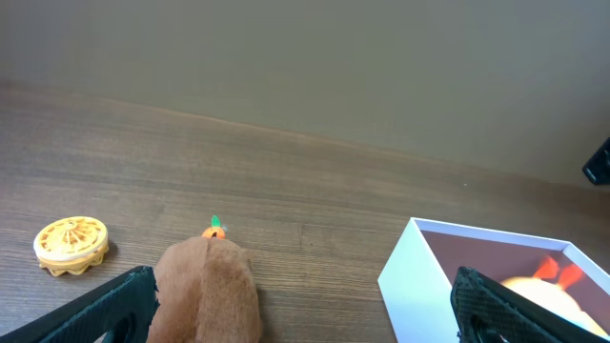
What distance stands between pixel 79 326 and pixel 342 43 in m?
0.55

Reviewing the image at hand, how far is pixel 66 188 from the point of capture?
13.33 inches

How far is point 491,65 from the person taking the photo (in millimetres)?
582

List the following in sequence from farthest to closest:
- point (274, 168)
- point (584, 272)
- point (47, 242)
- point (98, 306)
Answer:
point (274, 168), point (584, 272), point (47, 242), point (98, 306)

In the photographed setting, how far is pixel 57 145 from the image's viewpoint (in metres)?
0.40

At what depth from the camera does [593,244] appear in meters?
0.53

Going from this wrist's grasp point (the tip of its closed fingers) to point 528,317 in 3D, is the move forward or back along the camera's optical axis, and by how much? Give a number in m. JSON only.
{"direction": "back", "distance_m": 0.031}

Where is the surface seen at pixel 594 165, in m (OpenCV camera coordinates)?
(0.185, -0.004, 0.197)

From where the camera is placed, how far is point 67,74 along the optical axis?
53.0 cm

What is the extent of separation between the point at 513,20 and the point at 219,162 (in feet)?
1.85

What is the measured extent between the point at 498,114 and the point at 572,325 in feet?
2.26

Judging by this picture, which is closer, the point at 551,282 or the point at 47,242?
the point at 47,242

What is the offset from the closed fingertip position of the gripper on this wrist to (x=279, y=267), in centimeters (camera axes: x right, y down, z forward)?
(-2.6, 6.4, 22.2)

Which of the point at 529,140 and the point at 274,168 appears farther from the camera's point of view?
the point at 529,140

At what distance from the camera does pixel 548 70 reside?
597 mm

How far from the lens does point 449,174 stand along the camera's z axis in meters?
0.63

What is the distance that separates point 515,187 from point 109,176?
2.467 feet

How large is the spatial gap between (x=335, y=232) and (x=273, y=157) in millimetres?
184

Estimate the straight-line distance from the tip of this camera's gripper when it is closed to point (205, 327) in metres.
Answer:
0.11

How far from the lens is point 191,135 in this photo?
1.664 feet

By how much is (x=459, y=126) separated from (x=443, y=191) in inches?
6.84

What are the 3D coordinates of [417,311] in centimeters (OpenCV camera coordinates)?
(9.2, 11.4, 25.3)

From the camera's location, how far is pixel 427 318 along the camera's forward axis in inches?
9.40

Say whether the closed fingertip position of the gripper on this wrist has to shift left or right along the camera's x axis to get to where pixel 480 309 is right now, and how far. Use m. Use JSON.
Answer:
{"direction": "right", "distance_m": 0.047}

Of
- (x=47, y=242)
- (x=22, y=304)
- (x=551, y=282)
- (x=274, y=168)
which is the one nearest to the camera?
(x=22, y=304)

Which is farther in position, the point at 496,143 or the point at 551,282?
the point at 496,143

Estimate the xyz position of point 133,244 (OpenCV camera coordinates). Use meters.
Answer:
(-0.167, 0.070, 0.298)
